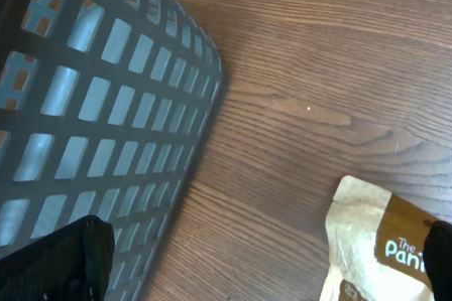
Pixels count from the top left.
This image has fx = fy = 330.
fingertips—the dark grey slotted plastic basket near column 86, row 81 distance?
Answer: approximately 13.7 cm
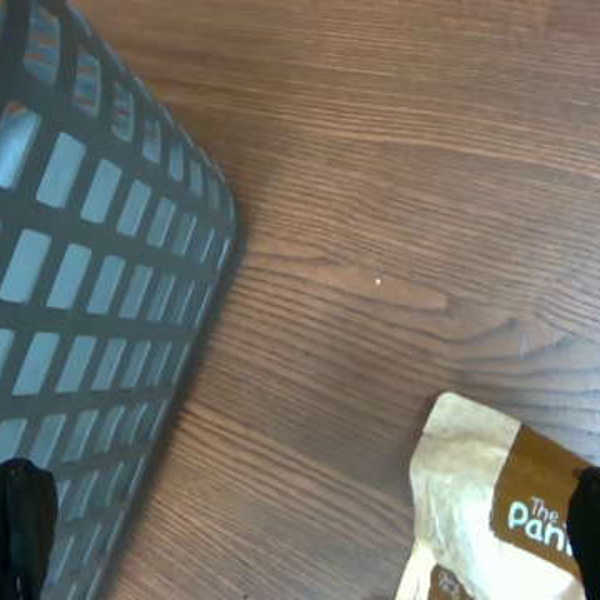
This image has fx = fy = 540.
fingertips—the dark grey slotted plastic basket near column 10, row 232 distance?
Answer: approximately 13.7 cm
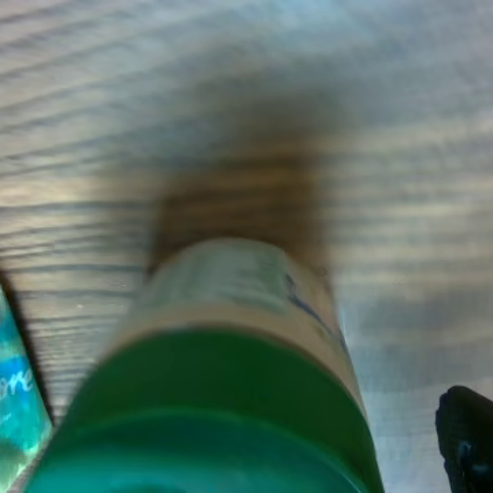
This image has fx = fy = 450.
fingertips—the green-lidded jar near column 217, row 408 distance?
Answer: approximately 2.7 cm
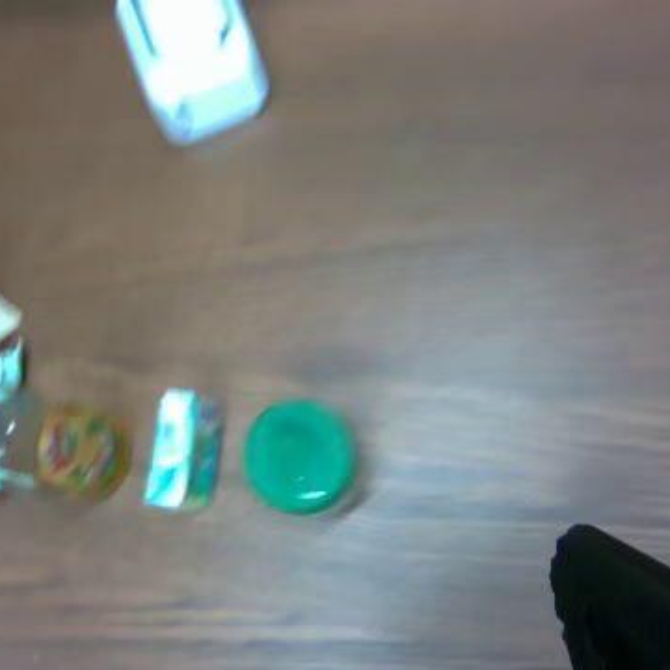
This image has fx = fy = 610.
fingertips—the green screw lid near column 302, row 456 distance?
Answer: approximately 25.7 cm
